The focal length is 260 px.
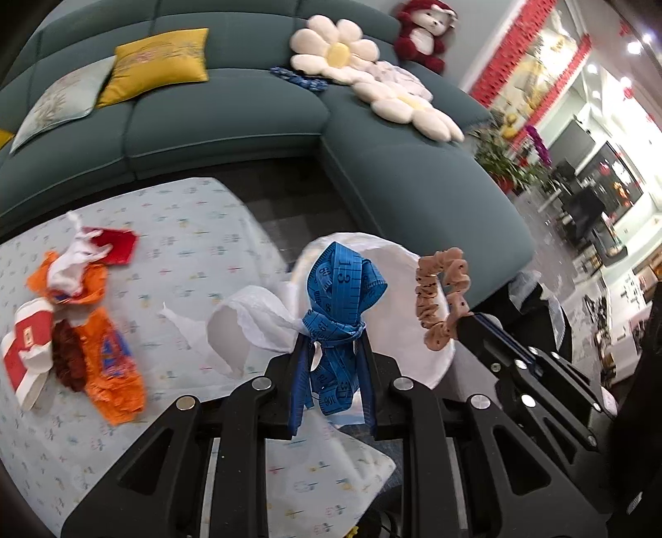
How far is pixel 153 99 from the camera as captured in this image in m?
0.53

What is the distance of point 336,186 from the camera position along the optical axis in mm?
870

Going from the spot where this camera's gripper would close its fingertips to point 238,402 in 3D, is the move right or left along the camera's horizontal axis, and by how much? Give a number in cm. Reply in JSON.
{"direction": "left", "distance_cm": 2.9}

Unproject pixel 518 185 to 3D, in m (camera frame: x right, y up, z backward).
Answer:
(1.382, 0.620, -1.441)

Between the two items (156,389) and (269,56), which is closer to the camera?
(156,389)

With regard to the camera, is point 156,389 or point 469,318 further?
point 156,389

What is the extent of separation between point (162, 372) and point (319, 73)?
4.191 feet

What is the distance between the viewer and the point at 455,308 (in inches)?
5.43

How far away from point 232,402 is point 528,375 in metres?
0.13

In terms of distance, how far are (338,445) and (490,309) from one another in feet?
2.80

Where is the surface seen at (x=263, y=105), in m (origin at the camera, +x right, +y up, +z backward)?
(-0.221, 0.526, -0.680)

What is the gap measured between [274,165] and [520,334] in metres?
1.26

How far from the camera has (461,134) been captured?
868 mm

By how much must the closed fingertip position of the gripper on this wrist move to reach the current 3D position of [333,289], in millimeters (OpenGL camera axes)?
(1, 27, 31)

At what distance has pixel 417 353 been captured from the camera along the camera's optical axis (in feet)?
1.26

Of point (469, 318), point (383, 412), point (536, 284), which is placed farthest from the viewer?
point (536, 284)

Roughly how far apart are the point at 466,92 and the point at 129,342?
6.458 feet

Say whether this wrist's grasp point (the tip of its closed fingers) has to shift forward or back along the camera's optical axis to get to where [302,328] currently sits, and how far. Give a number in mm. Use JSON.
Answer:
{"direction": "back", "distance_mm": 23}

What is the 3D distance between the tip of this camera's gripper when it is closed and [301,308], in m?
0.17

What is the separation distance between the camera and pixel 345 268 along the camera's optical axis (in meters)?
0.10

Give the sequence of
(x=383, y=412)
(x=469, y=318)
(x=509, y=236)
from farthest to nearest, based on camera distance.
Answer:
(x=509, y=236) → (x=469, y=318) → (x=383, y=412)

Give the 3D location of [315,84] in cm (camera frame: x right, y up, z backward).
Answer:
(-6.7, 75.7, -84.5)

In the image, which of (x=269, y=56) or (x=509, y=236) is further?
(x=269, y=56)

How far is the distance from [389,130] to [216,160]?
0.59 meters

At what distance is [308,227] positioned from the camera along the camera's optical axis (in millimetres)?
985

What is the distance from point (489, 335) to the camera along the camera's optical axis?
0.12 meters

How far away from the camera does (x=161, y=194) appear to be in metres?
0.34
